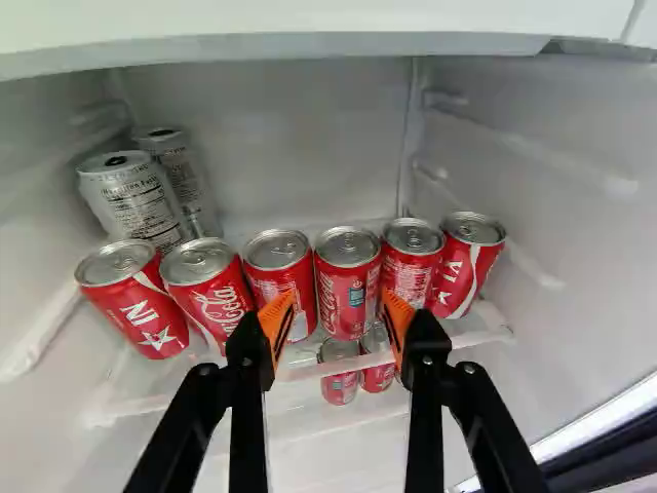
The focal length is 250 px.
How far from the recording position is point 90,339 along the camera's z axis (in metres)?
0.206

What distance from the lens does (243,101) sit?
31.5 centimetres

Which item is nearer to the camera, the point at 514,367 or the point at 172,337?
the point at 172,337

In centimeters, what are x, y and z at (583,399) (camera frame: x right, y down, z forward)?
(19.9, 11.5, 19.0)

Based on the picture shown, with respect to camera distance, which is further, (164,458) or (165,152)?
(165,152)

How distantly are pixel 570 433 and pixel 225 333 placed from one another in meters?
0.312

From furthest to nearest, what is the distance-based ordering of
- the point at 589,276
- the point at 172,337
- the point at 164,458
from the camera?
the point at 172,337
the point at 589,276
the point at 164,458

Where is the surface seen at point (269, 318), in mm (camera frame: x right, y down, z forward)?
(-43, 39, 155)

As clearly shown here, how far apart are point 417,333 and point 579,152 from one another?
0.176 meters

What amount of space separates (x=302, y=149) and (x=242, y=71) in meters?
0.115

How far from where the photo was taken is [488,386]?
0.111m

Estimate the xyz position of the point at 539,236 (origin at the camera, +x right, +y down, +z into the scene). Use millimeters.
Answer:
(172, -17, 207)

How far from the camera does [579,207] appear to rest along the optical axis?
174mm

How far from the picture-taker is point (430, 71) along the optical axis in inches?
12.50

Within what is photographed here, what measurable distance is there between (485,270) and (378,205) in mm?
257

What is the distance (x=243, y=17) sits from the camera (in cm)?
8.3

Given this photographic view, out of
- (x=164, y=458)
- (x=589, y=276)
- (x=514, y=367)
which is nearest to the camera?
(x=164, y=458)

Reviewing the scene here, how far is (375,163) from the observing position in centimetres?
40.2

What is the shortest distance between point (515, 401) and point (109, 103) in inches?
21.50

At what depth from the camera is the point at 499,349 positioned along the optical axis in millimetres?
270

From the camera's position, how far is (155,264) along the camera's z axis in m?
0.191

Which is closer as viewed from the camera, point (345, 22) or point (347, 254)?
point (345, 22)

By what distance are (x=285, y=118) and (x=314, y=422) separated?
41.5 centimetres
